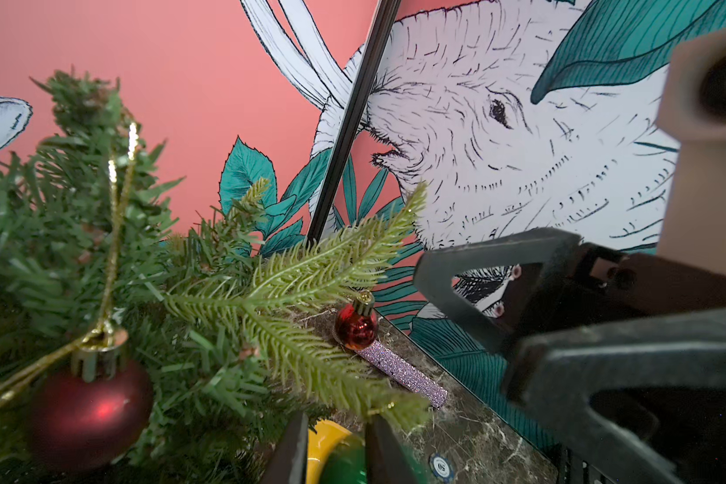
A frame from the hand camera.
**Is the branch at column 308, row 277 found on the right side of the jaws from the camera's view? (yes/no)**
No

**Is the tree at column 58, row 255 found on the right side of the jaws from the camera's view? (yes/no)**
No

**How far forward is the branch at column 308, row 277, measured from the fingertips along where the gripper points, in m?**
0.053 metres

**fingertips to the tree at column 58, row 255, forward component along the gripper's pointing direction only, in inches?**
0.3 inches

